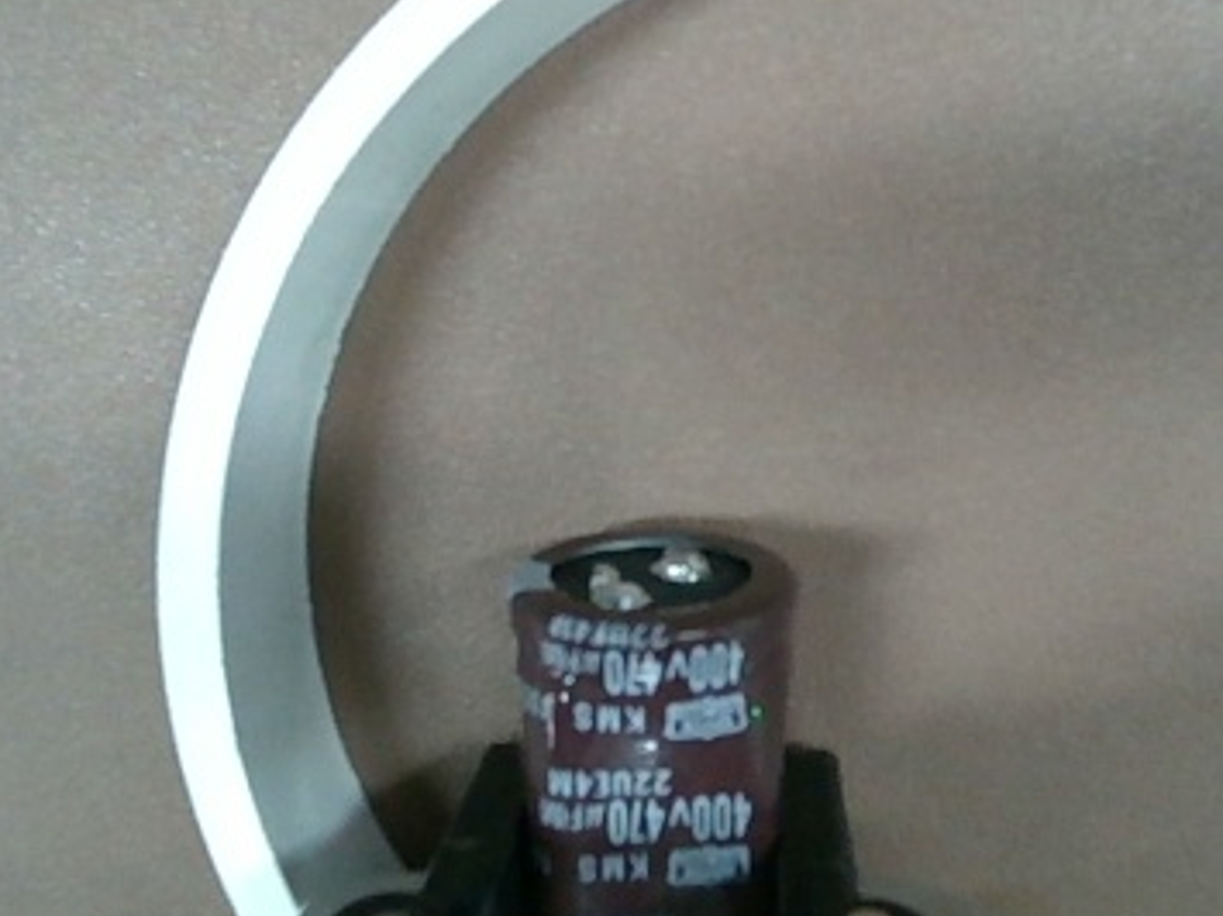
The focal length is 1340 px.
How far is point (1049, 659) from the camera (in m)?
0.158
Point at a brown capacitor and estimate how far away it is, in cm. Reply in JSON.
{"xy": [649, 628], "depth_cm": 12.6}
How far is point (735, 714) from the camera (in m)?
0.129
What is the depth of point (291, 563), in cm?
15.3
